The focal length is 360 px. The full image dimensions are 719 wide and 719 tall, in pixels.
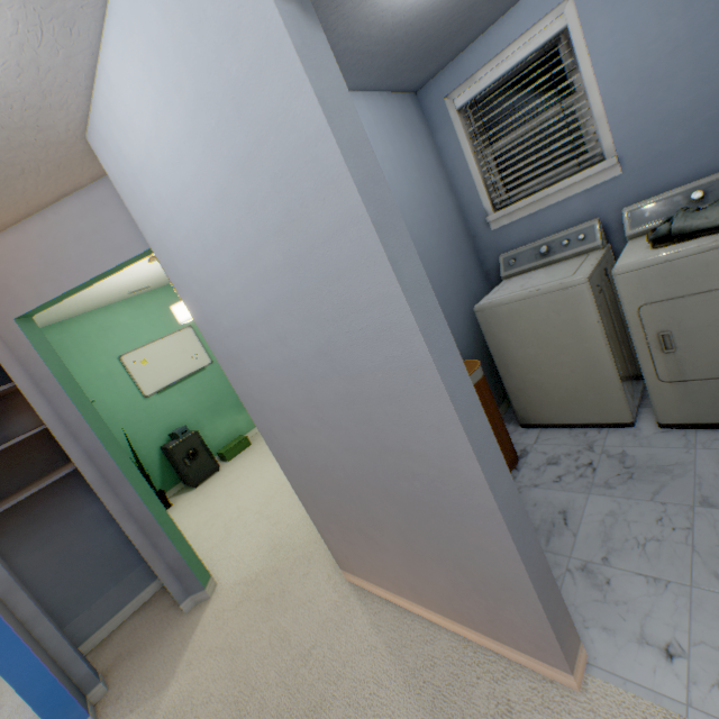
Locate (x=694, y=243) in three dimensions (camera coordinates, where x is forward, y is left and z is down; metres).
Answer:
(1.61, -1.50, -0.52)

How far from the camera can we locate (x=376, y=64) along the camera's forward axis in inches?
81.0

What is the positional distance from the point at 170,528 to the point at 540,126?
363 centimetres

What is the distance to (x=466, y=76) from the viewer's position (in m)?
2.47

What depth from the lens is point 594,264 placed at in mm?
2086

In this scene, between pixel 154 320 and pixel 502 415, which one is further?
pixel 154 320

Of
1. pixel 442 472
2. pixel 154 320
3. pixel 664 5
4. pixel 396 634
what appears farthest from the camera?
pixel 154 320

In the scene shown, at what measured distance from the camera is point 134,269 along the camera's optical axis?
11.8ft

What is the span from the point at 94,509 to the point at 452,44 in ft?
13.1

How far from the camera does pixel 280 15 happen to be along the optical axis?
2.42 ft

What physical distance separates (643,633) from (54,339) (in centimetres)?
547

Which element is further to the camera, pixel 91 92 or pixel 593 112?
pixel 593 112

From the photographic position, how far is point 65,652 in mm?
1999

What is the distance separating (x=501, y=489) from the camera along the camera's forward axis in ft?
3.40

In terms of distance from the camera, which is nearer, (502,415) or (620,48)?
(620,48)

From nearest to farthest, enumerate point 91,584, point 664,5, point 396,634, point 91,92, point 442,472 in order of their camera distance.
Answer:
point 442,472 → point 91,92 → point 396,634 → point 664,5 → point 91,584

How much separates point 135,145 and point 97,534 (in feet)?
8.78

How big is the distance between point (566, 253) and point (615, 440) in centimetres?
124

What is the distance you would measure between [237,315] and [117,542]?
2407 millimetres

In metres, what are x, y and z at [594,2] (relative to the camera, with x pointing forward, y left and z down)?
(1.95, -1.28, -1.94)

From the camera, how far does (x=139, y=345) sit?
15.4 ft

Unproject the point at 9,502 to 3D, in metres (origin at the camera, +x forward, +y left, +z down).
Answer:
(2.06, 2.01, 0.82)

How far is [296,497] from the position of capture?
3186 millimetres
